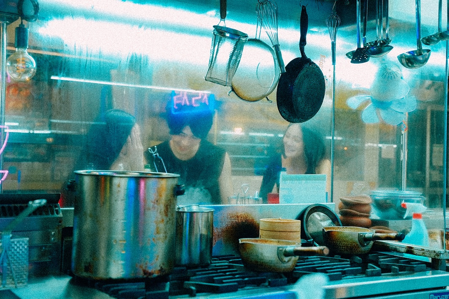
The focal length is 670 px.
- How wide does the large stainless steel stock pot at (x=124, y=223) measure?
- 0.37 meters
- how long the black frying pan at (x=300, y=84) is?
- 0.49 meters
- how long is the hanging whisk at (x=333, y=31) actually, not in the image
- 0.29 meters
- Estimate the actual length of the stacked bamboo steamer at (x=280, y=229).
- 0.15 meters
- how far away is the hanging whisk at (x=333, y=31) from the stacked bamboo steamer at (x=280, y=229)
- 1.11 meters
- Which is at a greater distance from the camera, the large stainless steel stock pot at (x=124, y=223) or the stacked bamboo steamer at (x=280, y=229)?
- the stacked bamboo steamer
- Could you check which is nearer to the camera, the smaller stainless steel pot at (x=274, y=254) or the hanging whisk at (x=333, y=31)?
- the smaller stainless steel pot
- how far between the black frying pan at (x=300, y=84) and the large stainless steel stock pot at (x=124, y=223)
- 1.07 meters
